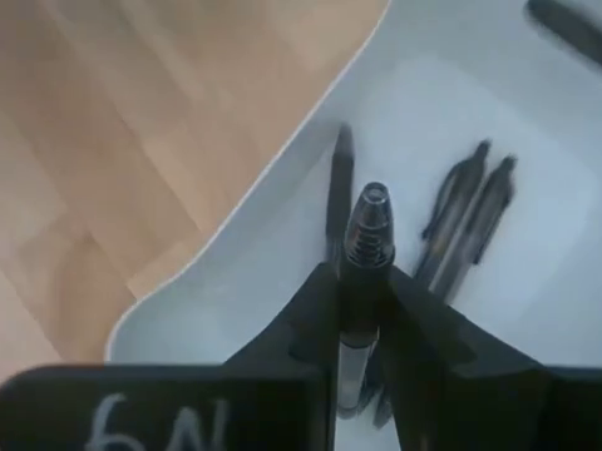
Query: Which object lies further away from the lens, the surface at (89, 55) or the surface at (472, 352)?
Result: The surface at (89, 55), I'd say.
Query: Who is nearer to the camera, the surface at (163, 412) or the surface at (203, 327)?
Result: The nearer one is the surface at (163, 412).
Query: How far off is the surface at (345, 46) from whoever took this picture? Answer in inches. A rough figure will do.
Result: It's roughly 8 inches from the lens.
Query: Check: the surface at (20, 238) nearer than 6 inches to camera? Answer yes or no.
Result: No.
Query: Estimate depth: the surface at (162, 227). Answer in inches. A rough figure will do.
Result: About 8 inches from the camera.
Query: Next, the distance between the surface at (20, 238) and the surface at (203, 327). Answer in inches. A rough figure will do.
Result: About 4 inches, straight-line.
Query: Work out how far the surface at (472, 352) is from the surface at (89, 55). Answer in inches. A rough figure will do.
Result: I get 9 inches.
